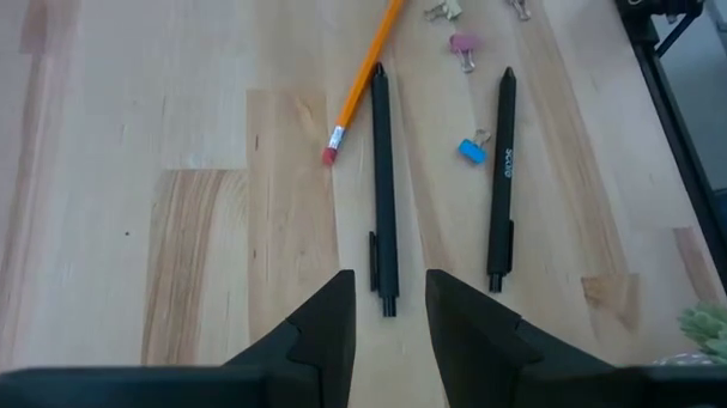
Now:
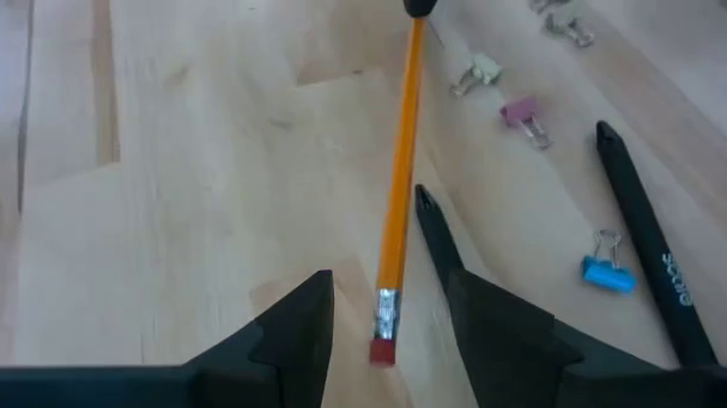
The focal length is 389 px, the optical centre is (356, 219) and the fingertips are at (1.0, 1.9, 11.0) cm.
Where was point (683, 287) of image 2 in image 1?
[510, 168]
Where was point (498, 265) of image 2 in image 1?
[411, 127]
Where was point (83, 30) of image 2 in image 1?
out of view
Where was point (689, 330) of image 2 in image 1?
[503, 193]
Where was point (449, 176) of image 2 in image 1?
[400, 68]
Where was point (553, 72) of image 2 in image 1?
[495, 27]
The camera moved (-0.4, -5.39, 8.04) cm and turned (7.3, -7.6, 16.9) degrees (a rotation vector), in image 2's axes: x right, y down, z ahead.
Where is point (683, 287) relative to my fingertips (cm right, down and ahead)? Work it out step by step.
Match in image 1: (510, 168)
Lens distortion: small
Without the rotation = (510, 168) rotated by (-7.3, 7.6, -16.9) degrees = (554, 164)
Disparity in x = 554 - 683 = -129 px
Pixels from centre = 554 - 356 = 198 px
Depth = (focal length * move right - pixels from centre * move ahead) / disparity = (389 * (-0.4) - 198 * 8.04) / (-129) = (-155.6 - 1591.92) / (-129) = -1747.52 / (-129) = 13.5 cm
Right of the camera ~ 11.5 cm
Down from the camera ~ 2.4 cm
From the fingertips = (right, down, depth) - fingertips = (11.5, 2.4, 13.5) - (1.0, 1.9, 11.0) = (10.5, 0.5, 2.5) cm
Between the fingers? no
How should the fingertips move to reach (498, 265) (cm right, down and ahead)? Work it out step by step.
Match in image 1: (411, 127)
Lens distortion: small
Without the rotation = (411, 127) rotated by (-7.3, 7.6, -16.9) degrees = (440, 156)
Disparity in y = 156 - 265 = -109 px
Pixels from centre = 156 - 219 = -63 px
Depth = (focal length * move down - pixels from centre * move ahead) / disparity = (389 * (-5.39) - (-63) * 8.04) / (-109) = (-2096.71 - (-506.52)) / (-109) = -1590.19 / (-109) = 14.6 cm
Right of the camera = (x - centre x) * depth / focal length = (498 - 356) * 14.6 / 389 = 5.3 cm
Down from the camera = (y - centre y) * depth / focal length = (265 - 219) * 14.6 / 389 = 1.7 cm
From the fingertips = (right, down, depth) - fingertips = (5.3, 1.7, 14.6) - (1.0, 1.9, 11.0) = (4.3, -0.2, 3.6) cm
Between the fingers? no
